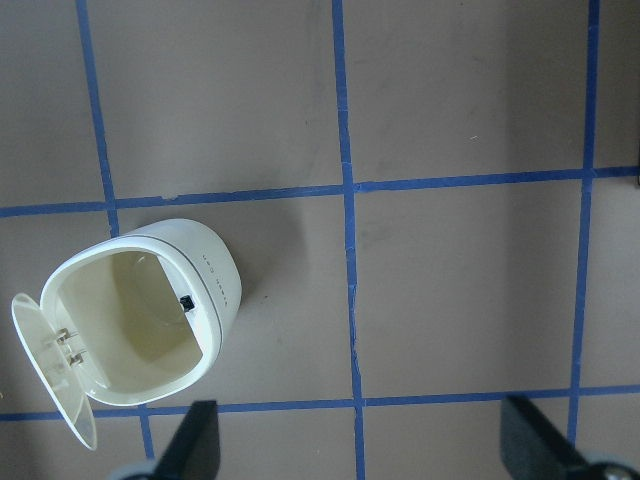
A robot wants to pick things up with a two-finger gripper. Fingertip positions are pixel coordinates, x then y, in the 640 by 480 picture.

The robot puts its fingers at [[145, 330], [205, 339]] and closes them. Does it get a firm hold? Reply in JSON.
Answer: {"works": false, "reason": "too_narrow"}

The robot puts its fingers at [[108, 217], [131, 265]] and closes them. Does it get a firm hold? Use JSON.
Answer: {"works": true}

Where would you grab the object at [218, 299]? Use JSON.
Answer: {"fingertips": [[175, 301], [236, 311]]}

